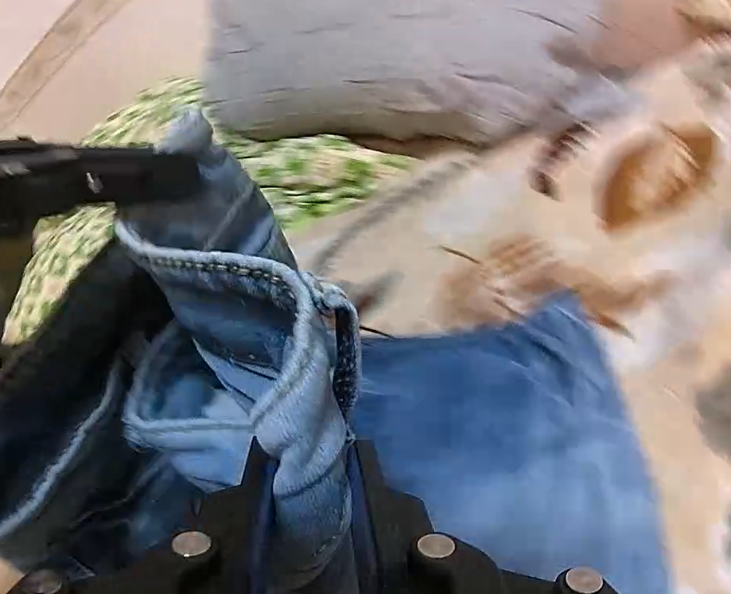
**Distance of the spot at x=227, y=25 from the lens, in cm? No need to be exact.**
67 centimetres

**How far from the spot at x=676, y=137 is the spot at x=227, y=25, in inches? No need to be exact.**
26 inches

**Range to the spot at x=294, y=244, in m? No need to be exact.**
0.57 metres

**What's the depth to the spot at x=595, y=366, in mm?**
224 millimetres

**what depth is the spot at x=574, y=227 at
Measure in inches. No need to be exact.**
14 inches

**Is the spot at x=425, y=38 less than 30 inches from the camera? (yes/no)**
yes

